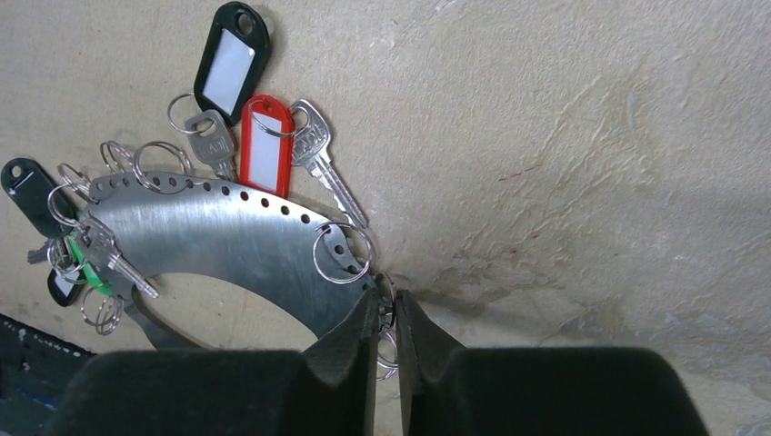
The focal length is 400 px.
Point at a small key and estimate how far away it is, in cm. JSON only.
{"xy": [213, 144], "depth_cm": 16.2}
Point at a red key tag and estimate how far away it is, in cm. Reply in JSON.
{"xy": [265, 145], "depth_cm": 15.2}
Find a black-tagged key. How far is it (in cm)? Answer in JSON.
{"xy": [236, 52], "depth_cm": 14.1}
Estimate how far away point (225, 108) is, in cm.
15.3
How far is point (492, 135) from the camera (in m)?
0.126
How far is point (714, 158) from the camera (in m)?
0.109
